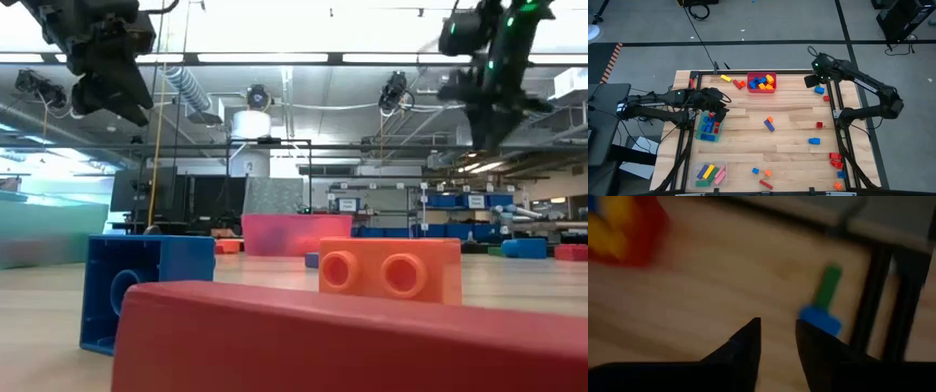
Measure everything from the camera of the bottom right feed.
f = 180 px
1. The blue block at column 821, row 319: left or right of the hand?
For the blue block at column 821, row 319, it's right.
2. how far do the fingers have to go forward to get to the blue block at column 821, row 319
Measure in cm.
It's 13.1 cm.
